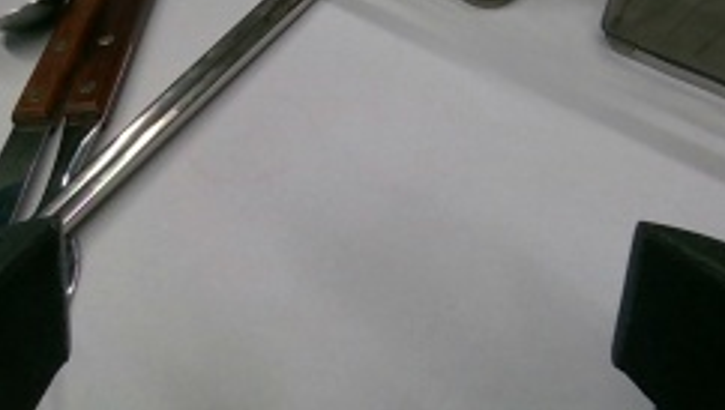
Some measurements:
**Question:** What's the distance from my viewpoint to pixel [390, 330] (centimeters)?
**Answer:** Pixel [390, 330] sits about 15.2 centimeters away.

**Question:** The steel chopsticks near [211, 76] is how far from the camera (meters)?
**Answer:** Its depth is about 0.213 meters.

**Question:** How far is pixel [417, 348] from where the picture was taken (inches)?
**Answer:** I'd estimate 5.9 inches.

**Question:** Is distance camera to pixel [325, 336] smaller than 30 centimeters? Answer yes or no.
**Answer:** Yes

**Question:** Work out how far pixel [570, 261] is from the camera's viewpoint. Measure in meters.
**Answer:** The camera is 0.163 meters from pixel [570, 261].

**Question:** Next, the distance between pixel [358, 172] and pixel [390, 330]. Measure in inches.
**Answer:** It comes to 2.0 inches.

